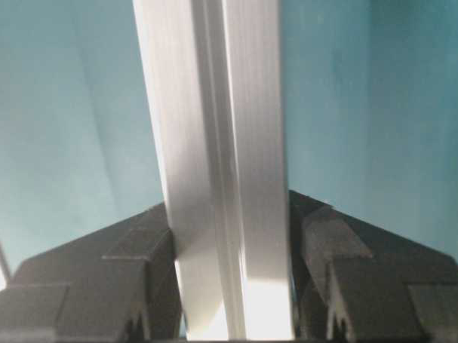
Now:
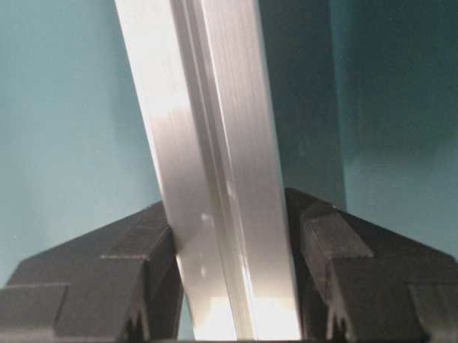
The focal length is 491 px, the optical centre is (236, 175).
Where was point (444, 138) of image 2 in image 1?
[374, 15]
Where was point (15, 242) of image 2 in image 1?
hidden
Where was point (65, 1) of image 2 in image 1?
out of view
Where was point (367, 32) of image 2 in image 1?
out of view
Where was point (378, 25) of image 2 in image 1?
out of view
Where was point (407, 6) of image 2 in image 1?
out of view
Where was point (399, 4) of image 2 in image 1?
out of view
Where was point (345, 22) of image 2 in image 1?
out of view
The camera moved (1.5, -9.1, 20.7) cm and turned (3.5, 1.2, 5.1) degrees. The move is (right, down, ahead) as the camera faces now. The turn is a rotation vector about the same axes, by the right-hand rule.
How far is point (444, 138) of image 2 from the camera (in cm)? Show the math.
Same point in image 1: (374, 15)
Lens distortion: small
Without the rotation = (374, 15) rotated by (-3.5, -1.2, -5.1) degrees = (347, 37)
Disparity in y = 37 - 138 = -101 px
Pixels from centre = 37 - 175 = -138 px
Depth = (focal length * move down - pixels from centre * move ahead) / disparity = (491 * (-9.1) - (-138) * 20.7) / (-101) = (-4468.1 - (-2856.6)) / (-101) = -1611.5 / (-101) = 16.0 cm
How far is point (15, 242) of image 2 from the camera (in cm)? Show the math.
Same point in image 1: hidden, so can't triangulate
Estimated depth: about 18.5 cm
